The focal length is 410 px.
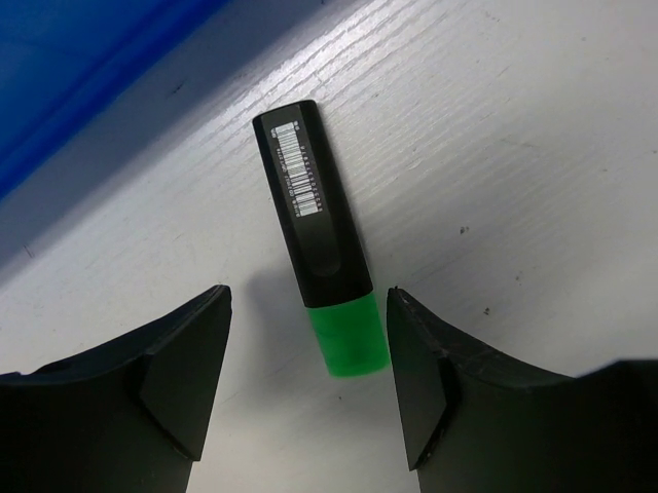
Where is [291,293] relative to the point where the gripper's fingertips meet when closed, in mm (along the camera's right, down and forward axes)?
(-7, 1, 19)

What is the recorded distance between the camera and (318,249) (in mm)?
147

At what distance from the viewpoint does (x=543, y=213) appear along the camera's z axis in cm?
14.7

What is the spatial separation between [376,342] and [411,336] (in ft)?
0.191

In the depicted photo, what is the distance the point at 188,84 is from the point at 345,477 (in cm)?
18.6

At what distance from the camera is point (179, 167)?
0.525 ft

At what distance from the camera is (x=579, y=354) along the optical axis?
0.524 ft

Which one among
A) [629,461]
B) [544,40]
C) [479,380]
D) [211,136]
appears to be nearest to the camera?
[629,461]

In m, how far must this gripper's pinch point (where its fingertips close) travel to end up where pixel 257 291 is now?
0.030

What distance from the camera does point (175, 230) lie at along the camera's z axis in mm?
168

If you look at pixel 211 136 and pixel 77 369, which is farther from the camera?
pixel 211 136

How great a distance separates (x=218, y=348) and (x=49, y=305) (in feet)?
0.350

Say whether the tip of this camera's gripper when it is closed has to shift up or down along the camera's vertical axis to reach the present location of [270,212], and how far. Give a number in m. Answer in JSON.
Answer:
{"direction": "up", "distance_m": 0.032}

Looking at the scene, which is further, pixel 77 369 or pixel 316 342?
pixel 316 342

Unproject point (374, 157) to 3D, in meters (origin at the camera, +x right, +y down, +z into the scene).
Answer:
(0.020, -0.034, 0.149)

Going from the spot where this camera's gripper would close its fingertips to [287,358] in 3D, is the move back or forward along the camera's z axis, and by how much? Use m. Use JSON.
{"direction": "forward", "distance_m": 0.028}

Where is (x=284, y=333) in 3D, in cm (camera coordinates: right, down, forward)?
(-1.6, 3.6, 17.5)

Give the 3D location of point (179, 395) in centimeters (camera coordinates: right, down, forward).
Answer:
(-3.5, 3.6, 10.0)

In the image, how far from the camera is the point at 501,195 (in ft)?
0.482

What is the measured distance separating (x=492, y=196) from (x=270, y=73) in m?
0.093

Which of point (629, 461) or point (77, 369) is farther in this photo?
point (77, 369)

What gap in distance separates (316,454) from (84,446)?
0.482ft

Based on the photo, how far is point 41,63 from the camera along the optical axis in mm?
110

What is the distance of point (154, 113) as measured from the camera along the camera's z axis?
15.5 cm

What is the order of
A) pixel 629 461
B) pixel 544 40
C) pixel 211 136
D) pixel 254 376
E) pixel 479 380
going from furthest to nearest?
pixel 254 376 > pixel 211 136 > pixel 544 40 > pixel 479 380 > pixel 629 461

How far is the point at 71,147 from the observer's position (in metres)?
0.163

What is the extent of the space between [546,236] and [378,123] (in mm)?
75
